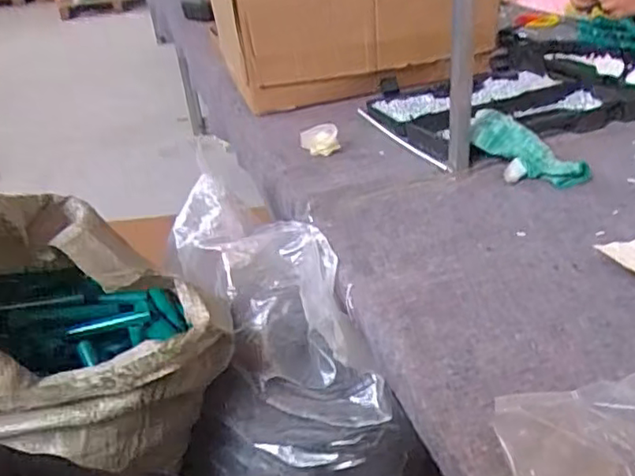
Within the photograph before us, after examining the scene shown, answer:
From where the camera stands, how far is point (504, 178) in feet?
2.566

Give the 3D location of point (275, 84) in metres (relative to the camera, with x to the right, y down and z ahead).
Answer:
(-0.076, -0.280, 1.133)

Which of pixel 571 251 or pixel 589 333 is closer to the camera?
pixel 589 333

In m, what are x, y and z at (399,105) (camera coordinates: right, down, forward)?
(0.144, -0.232, 1.081)

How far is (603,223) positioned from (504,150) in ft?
0.557

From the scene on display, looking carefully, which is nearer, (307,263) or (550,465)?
(550,465)

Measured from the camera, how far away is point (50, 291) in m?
0.788

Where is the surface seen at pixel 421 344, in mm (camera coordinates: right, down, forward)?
(92, 94, 548)

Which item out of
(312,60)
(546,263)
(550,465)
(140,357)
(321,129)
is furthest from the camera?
(312,60)

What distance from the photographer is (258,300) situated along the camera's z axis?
72.0cm

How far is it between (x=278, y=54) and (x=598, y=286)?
0.694 metres

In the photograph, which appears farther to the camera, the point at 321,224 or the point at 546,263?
the point at 321,224

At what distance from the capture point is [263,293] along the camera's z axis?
2.361 feet

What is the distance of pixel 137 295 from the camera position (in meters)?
0.791

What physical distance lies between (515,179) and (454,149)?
0.093 meters

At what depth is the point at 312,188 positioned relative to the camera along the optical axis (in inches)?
33.09

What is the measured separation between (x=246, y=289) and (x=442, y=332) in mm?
253

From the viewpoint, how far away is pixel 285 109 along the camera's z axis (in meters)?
1.155

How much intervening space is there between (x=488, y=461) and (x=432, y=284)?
221mm

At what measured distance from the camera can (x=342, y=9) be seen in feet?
3.328

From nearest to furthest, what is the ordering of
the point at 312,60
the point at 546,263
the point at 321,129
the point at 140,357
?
the point at 140,357 < the point at 546,263 < the point at 321,129 < the point at 312,60

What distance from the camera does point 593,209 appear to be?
72.1cm

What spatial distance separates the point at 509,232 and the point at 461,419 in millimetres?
286
